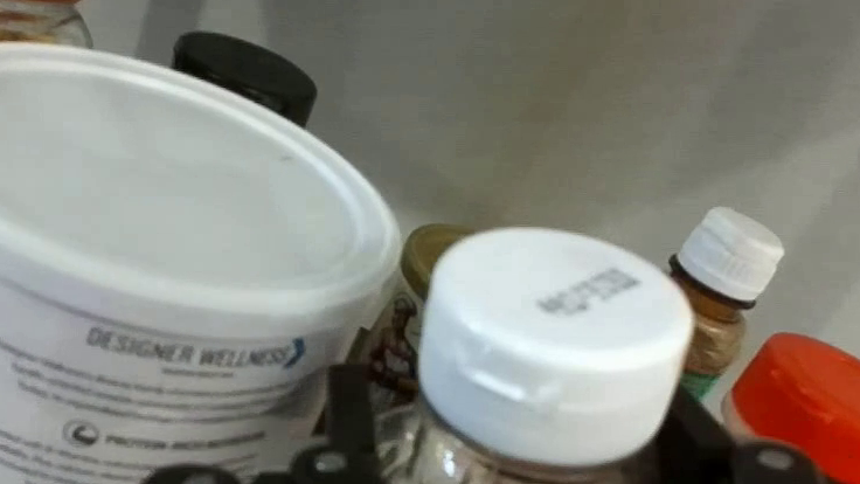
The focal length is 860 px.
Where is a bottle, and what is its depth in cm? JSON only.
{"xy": [517, 455], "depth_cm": 13.6}
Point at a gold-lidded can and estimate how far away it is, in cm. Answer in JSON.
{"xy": [393, 340], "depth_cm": 28.0}
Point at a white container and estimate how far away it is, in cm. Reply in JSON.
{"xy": [138, 247], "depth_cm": 14.5}
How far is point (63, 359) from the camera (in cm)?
13.9
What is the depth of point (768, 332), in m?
0.485
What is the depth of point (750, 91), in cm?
43.9
